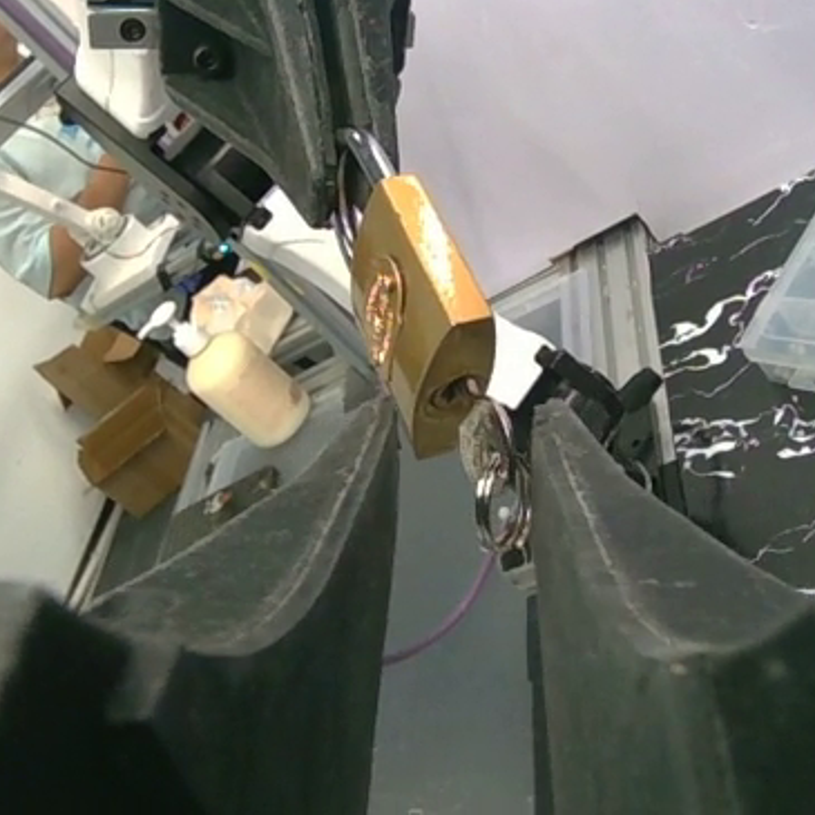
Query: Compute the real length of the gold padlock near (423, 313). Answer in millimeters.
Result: around 37 mm
